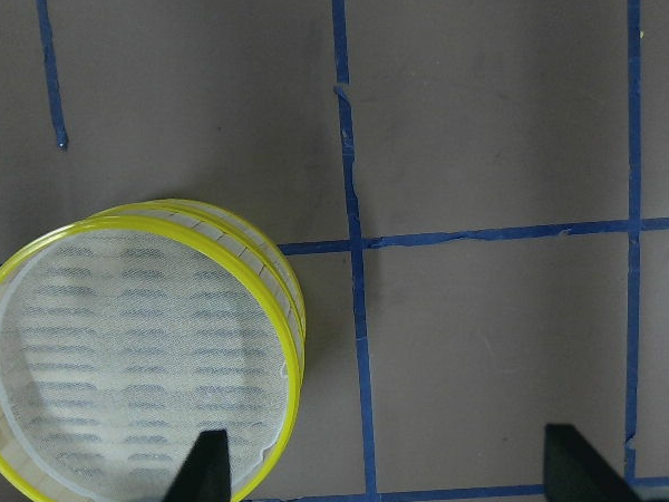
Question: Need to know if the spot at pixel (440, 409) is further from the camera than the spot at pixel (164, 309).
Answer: Yes

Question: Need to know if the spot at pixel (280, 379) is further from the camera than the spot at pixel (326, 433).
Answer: No

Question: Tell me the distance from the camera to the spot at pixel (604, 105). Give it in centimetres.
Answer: Roughly 41.8 cm

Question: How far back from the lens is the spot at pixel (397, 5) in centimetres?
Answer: Roughly 41.5 cm

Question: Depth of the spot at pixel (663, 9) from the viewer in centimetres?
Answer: Roughly 40.5 cm

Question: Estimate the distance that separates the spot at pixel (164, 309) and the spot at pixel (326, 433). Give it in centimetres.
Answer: Roughly 19.5 cm

